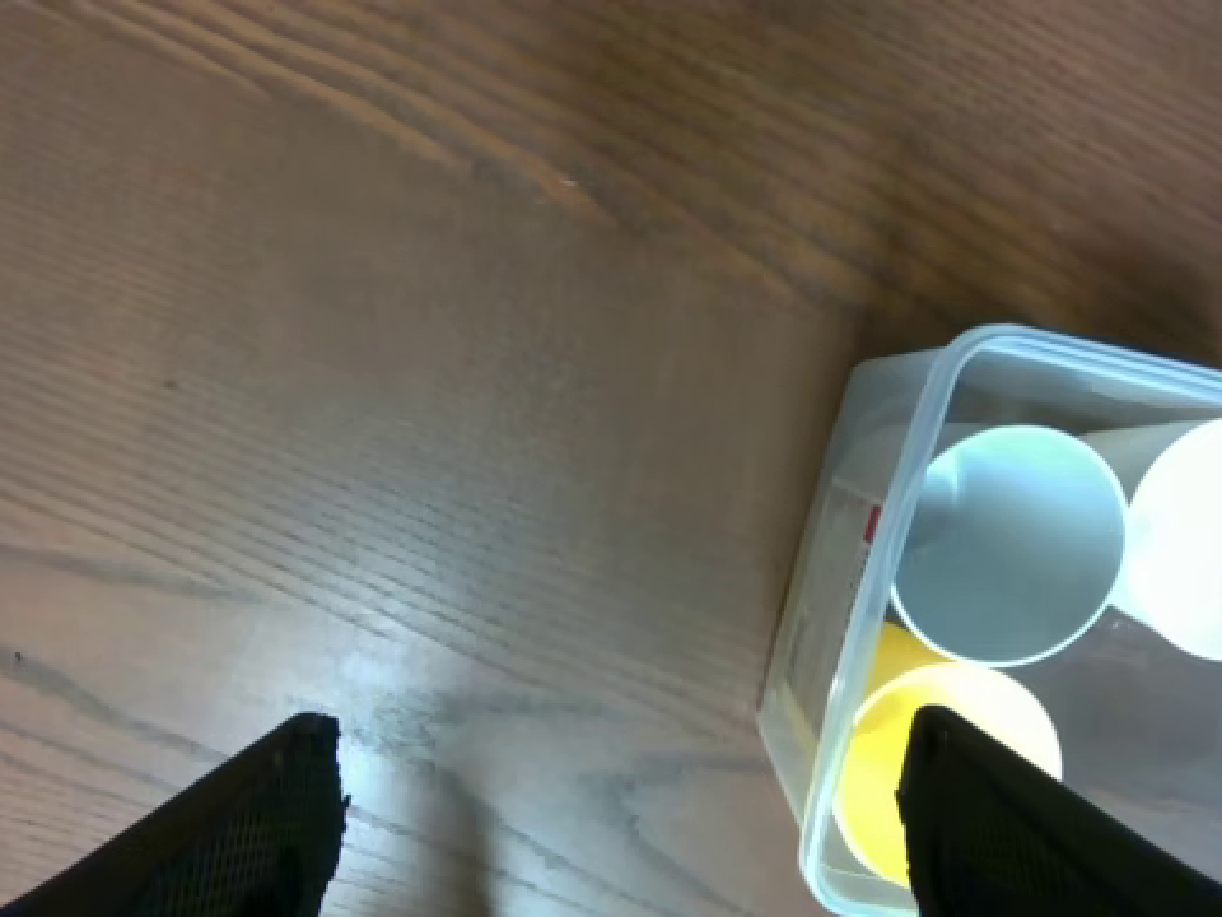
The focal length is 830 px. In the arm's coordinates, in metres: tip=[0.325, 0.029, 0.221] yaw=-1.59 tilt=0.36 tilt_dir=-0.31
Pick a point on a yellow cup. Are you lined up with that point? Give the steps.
Yellow cup: at (917, 678)
Going straight down, the gripper lands at: (540, 480)
Gap right in the picture ≈ 0.127 m
Gap up in the picture ≈ -0.060 m
Picture right, in the arm's axes = (cos(yaw), sin(yaw)) = (cos(-1.59), sin(-1.59)) = (-0.019, -1.000)
Picture up, in the arm's axes = (-sin(yaw), cos(yaw)) = (1.000, -0.019)
Move = gap right × picture right + gap up × picture up = 0.127 × (-0.019, -1.000) + (-0.060) × (1.000, -0.019) = (-0.062, -0.126) m
Goal = tip + move = (0.325, 0.029) + (-0.062, -0.126) = (0.263, -0.097) m
Distance to move = √((-0.062)² + (-0.126)²) = 0.140 m
Lined up (within 0.02 m)? 0.140 ≥ 0.02, so no
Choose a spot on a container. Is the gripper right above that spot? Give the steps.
Container: at (1213, 752)
Going straight down, the gripper lands at: (540, 480)
Gap right in the picture ≈ 0.304 m
Gap up in the picture ≈ -0.125 m
Picture right, in the arm's axes = (cos(yaw), sin(yaw)) = (cos(-1.59), sin(-1.59)) = (-0.019, -1.000)
Picture up, in the arm's axes = (-sin(yaw), cos(yaw)) = (1.000, -0.019)
Move = gap right × picture right + gap up × picture up = 0.304 × (-0.019, -1.000) + (-0.125) × (1.000, -0.019) = (-0.131, -0.302) m
Goal = tip + move = (0.325, 0.029) + (-0.131, -0.302) = (0.194, -0.273) m
Distance to move = √((-0.131)² + (-0.302)²) = 0.329 m
Lined up (within 0.02 m)? 0.329 ≥ 0.02, so no
